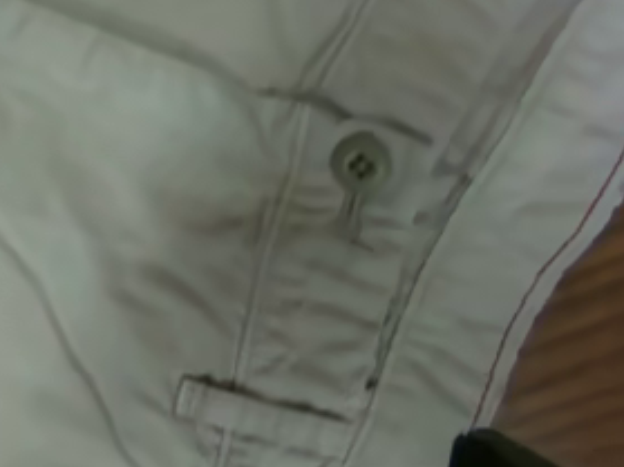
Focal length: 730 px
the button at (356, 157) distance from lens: 0.232 m
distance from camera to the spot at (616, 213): 0.239 m
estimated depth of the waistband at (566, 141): 0.233 m
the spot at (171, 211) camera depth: 0.232 m
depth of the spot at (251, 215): 0.234 m
